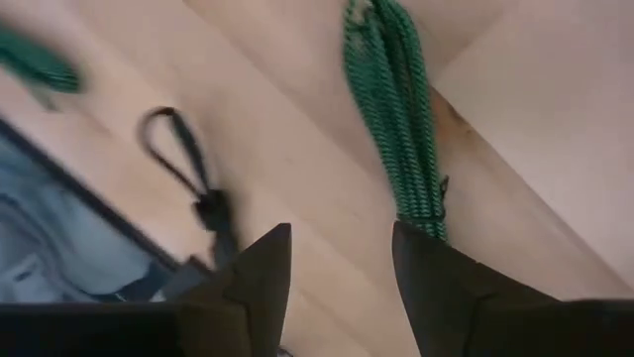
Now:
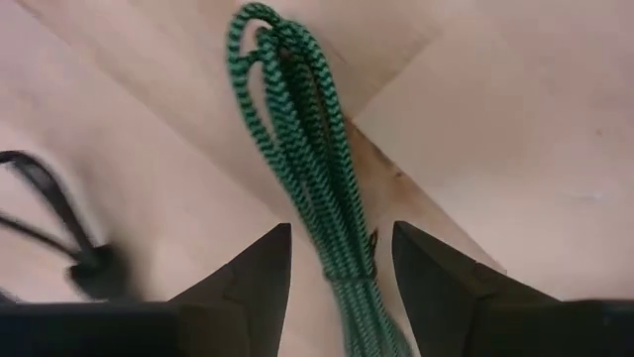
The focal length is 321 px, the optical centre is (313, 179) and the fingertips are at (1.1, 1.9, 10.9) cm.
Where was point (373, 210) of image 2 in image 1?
[445, 161]
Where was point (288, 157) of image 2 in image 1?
[383, 116]
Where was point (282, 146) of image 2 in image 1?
[379, 105]
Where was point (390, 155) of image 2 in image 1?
[463, 113]
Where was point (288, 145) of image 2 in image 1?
[384, 104]
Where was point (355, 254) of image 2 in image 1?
[427, 198]
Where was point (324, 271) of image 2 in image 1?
[399, 211]
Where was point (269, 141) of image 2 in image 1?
[370, 102]
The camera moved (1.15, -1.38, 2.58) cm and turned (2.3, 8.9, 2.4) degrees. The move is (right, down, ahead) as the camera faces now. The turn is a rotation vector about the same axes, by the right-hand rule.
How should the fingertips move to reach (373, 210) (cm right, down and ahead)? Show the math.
In image 1: (445, 161)
Lens distortion: small
Without the rotation = (445, 161) rotated by (-2.3, -8.9, -2.4) degrees = (389, 170)
Shift in y = 170 - 210 = -40 px
Pixels from centre = 170 - 179 = -9 px
Depth = (focal length · move down - pixels from centre · move ahead) / shift = (321 · (-1.38) - (-9) · 2.58) / (-40) = (-442.98 - (-23.22)) / (-40) = -419.76 / (-40) = 10.5 cm
Right of the camera = (x - centre x) · depth / focal length = (373 - 313) · 10.5 / 321 = 2.0 cm
Down from the camera = (y - centre y) · depth / focal length = (210 - 179) · 10.5 / 321 = 1.0 cm
Offset = (right, down, depth) - fingertips = (2.0, 1.0, 10.5) - (1.1, 1.9, 10.9) = (0.9, -0.9, -0.4) cm
Is that point where the fingertips would close? yes
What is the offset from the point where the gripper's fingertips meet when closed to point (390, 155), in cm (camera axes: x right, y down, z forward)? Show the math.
In image 1: (463, 113)
Lens distortion: small
Without the rotation = (463, 113) rotated by (-2.3, -8.9, -2.4) degrees = (403, 125)
Shift in y = 125 - 155 = -30 px
Pixels from centre = 125 - 179 = -54 px
Depth = (focal length · move down - pixels from centre · move ahead) / shift = (321 · (-1.38) - (-54) · 2.58) / (-30) = (-442.98 - (-139.32)) / (-30) = -303.66 / (-30) = 10.1 cm
Right of the camera = (x - centre x) · depth / focal length = (390 - 313) · 10.1 / 321 = 2.4 cm
Down from the camera = (y - centre y) · depth / focal length = (155 - 179) · 10.1 / 321 = -0.8 cm
Offset = (right, down, depth) - fingertips = (2.4, -0.8, 10.1) - (1.1, 1.9, 10.9) = (1.3, -2.7, -0.8) cm
Is that point where the fingertips would close? no
